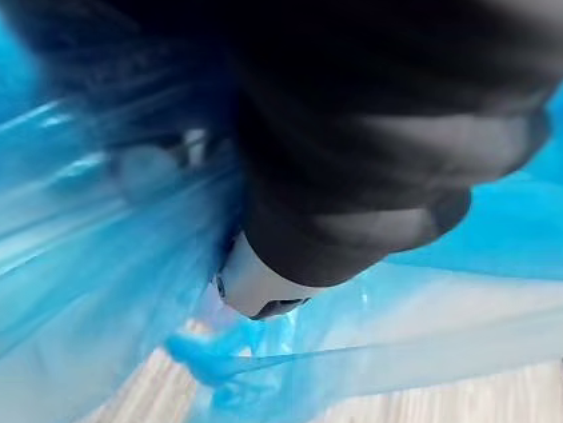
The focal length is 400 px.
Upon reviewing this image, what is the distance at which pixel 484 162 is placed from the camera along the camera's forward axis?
0.220ft

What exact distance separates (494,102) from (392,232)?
0.034 m

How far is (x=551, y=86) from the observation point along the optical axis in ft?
0.198

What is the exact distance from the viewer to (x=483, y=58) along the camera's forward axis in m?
0.053

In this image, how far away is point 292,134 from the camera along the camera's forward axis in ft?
0.229

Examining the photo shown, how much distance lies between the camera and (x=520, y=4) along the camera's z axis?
0.155ft

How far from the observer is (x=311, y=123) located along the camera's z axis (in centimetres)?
6.6

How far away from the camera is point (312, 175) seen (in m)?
0.076

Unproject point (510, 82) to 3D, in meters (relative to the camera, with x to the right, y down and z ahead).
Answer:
(0.030, -0.017, 0.057)

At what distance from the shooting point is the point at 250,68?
64mm

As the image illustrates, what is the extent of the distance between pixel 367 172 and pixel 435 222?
0.090 ft

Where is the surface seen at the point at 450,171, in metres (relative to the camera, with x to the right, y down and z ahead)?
(0.027, -0.006, 0.068)

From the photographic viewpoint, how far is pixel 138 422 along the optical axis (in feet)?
2.030

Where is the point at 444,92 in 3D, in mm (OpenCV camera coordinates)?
(22, -16, 57)

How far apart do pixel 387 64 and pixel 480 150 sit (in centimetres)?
2.1
